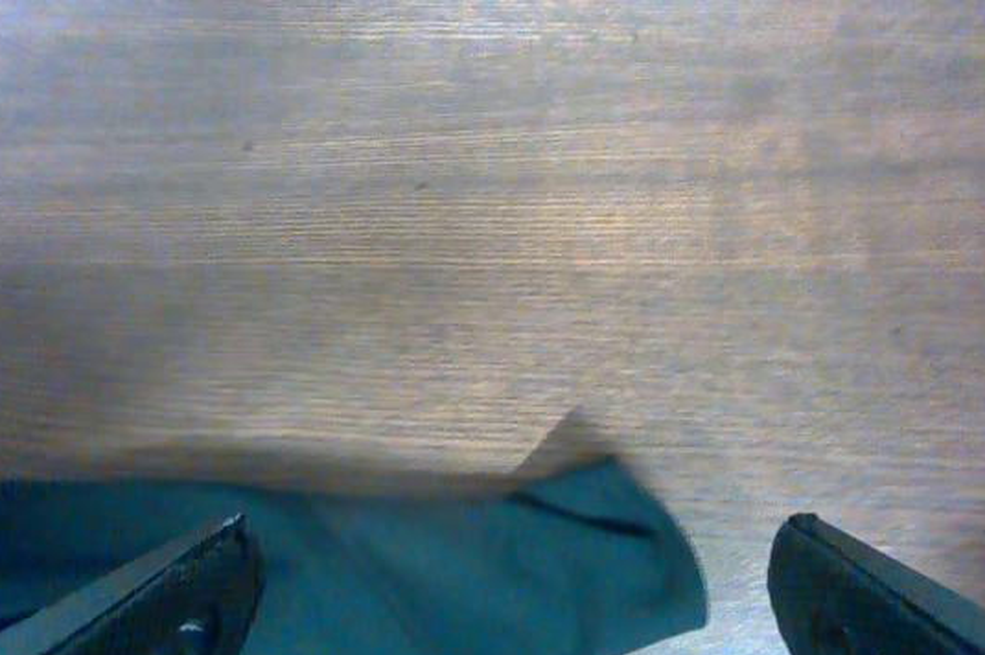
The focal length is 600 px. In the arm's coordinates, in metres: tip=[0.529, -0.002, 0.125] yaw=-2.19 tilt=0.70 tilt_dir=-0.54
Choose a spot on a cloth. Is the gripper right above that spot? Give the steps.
Cloth: at (544, 573)
Where the gripper would land: (534, 519)
Offset right in the image ≈ 0.003 m
Offset up in the image ≈ -0.018 m
Image right, in the arm's axes = (cos(yaw), sin(yaw)) = (cos(-2.19), sin(-2.19)) = (-0.580, -0.814)
Image up, in the arm's axes = (-sin(yaw), cos(yaw)) = (0.814, -0.580)
Move = offset right × image right + offset up × image up = 0.003 × (-0.580, -0.814) + (-0.018) × (0.814, -0.580) = (-0.016, 0.008) m
New position = tip + move = (0.529, -0.002) + (-0.016, 0.008) = (0.513, 0.006) m
Length of the move = √((-0.016)² + 0.008²) = 0.018 m
Lined up (within 0.02 m)? 0.018 < 0.02, so yes
